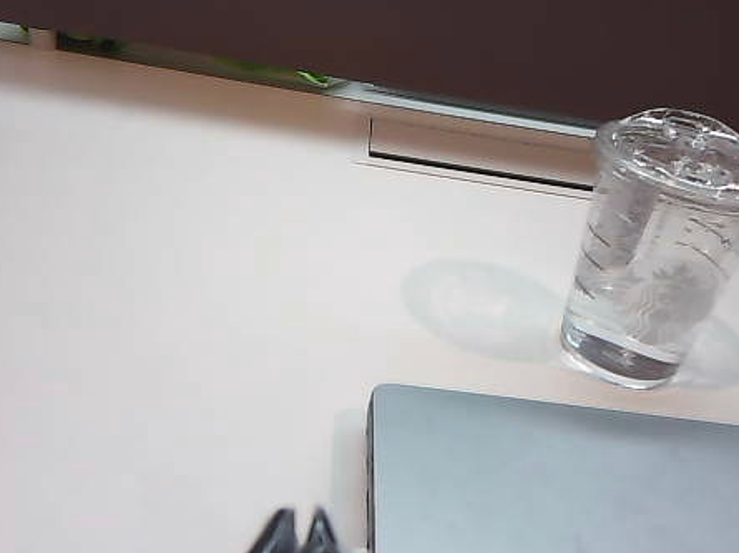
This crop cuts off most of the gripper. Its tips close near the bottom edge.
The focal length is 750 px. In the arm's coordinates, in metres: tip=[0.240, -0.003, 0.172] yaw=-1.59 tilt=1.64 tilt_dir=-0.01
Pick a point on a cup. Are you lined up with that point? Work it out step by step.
Cup: pixel (666, 249)
Where the gripper would land if lowered straight down: below the picture
Offset right in the picture ≈ 0.152 m
Offset up in the picture ≈ 0.246 m
Picture right, in the arm's axes = (cos(yaw), sin(yaw)) = (cos(-1.59), sin(-1.59)) = (-0.019, -1.000)
Picture up, in the arm's axes = (-sin(yaw), cos(yaw)) = (1.000, -0.019)
Move = offset right × picture right + offset up × picture up = 0.152 × (-0.019, -1.000) + 0.246 × (1.000, -0.019) = (0.243, -0.157) m
New position = tip + move = (0.240, -0.003) + (0.243, -0.157) = (0.483, -0.160) m
Length of the move = √(0.243² + (-0.157)²) = 0.289 m
Lined up (within 0.02 m)? 0.289 ≥ 0.02, so no
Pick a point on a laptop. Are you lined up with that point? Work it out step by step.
Laptop: pixel (625, 520)
Where the gripper would land if lowered straight down: below the picture
Offset right in the picture ≈ 0.125 m
Offset up in the picture ≈ 0.149 m
Picture right, in the arm's axes = (cos(yaw), sin(yaw)) = (cos(-1.59), sin(-1.59)) = (-0.019, -1.000)
Picture up, in the arm's axes = (-sin(yaw), cos(yaw)) = (1.000, -0.019)
Move = offset right × picture right + offset up × picture up = 0.125 × (-0.019, -1.000) + 0.149 × (1.000, -0.019) = (0.147, -0.128) m
New position = tip + move = (0.240, -0.003) + (0.147, -0.128) = (0.387, -0.131) m
Length of the move = √(0.147² + (-0.128)²) = 0.195 m
Lined up (within 0.02 m)? 0.195 ≥ 0.02, so no
